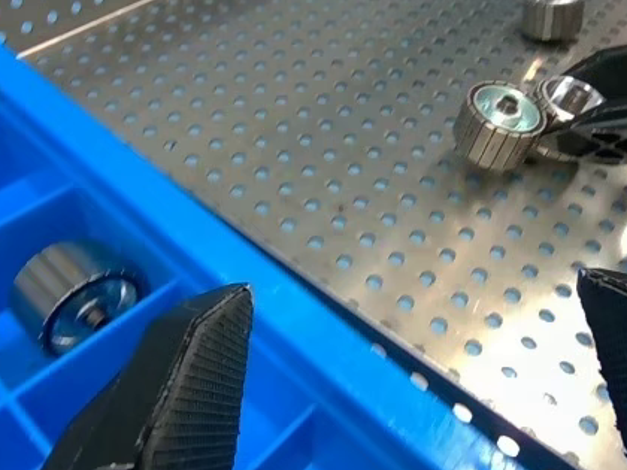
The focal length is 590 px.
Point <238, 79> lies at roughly 35.2 centimeters from the camera.
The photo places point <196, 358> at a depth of 7.9 centimeters.
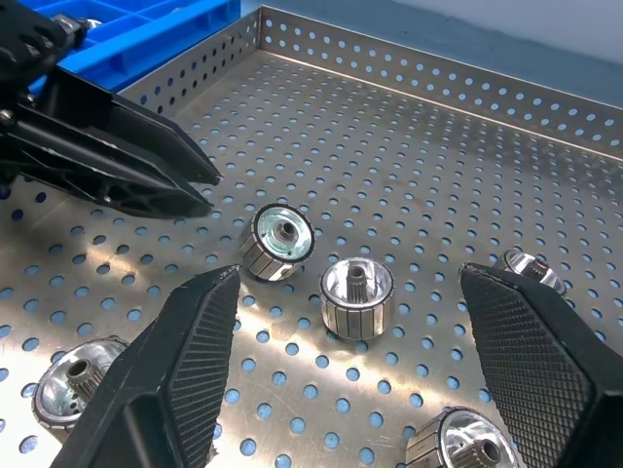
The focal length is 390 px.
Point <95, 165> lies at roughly 14.2 centimeters from the camera.
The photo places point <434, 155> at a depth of 34.1 centimeters.
